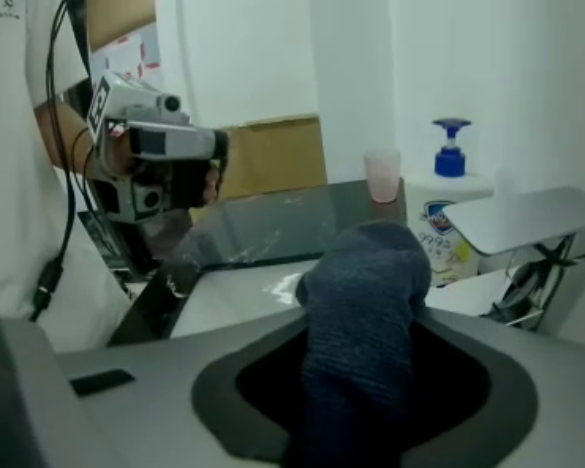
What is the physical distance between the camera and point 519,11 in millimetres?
93

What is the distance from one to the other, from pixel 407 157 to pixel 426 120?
0.481 ft

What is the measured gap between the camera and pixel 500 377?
1.74 inches

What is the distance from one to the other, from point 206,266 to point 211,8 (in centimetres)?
94.9

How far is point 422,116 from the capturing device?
37.6cm

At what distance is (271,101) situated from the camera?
84.8 centimetres

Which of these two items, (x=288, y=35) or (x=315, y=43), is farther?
(x=288, y=35)

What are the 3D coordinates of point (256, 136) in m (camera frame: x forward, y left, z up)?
(0.900, 0.150, 0.370)

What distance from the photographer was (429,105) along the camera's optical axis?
34.0cm

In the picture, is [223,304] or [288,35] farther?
[288,35]

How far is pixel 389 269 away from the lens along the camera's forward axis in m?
0.10

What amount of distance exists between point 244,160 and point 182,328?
76.1 cm

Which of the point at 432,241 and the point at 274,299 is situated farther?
the point at 274,299

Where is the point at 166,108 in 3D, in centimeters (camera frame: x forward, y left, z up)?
(23.9, 14.5, 12.9)

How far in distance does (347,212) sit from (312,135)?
0.52 m

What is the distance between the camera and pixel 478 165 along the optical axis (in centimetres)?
24.2

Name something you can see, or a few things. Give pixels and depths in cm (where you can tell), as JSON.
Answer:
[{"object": "cloth", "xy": [353, 345]}, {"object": "faucet", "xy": [532, 223], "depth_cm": 7.3}]

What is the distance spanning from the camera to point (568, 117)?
9.1 centimetres
